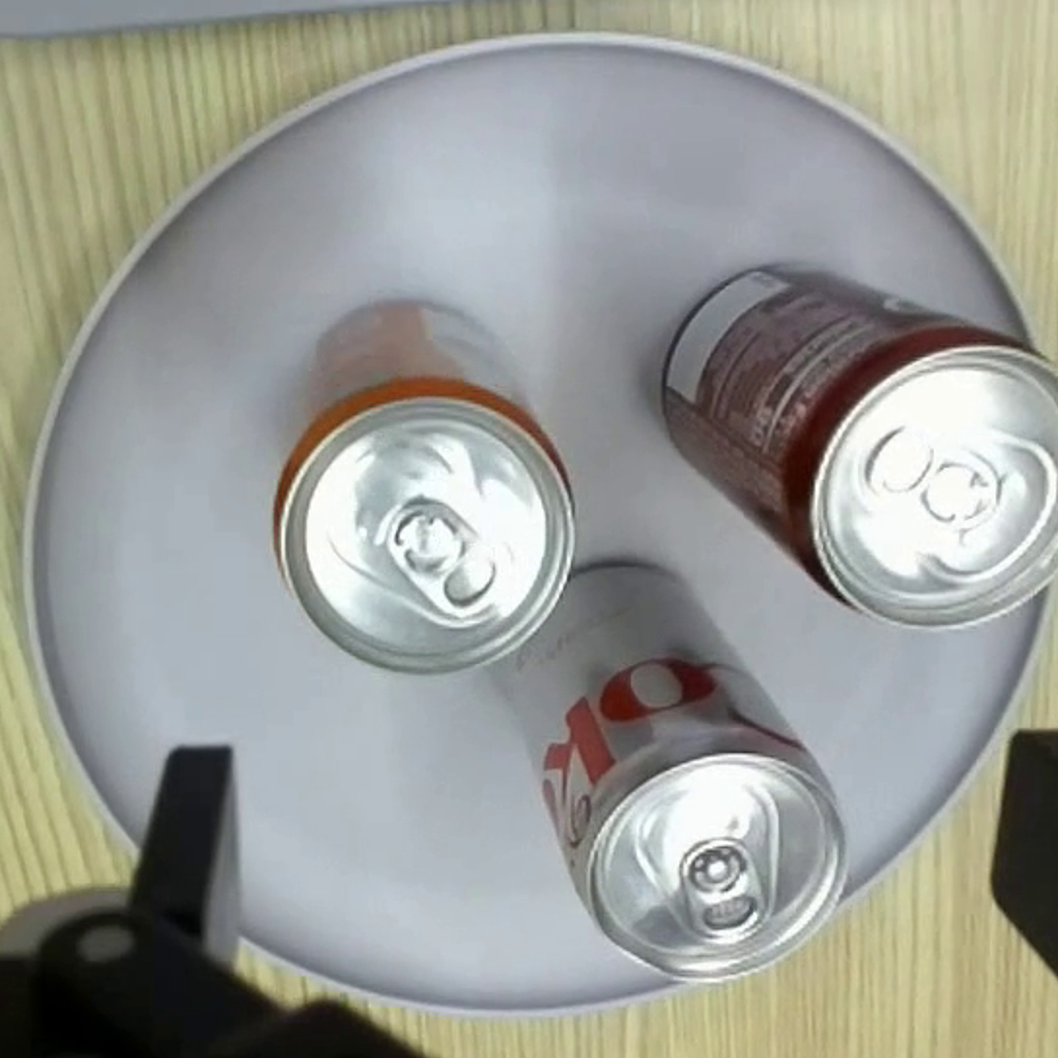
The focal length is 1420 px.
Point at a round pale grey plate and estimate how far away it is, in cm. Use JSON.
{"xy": [542, 181], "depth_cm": 33.3}
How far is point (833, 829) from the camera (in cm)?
28.7
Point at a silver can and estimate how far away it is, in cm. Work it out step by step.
Pixel: (680, 779)
Edges: (553, 828), (779, 715)
Size in pixels = sqrt((779 - 553)^2 + (828 - 715)^2) = 253 px
Physical size: about 5.2 cm
Distance = focal length * physical size / size in pixels = 1420 * 5.2 / 253 = 29.2 cm
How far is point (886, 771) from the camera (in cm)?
39.6
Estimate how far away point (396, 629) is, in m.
0.263
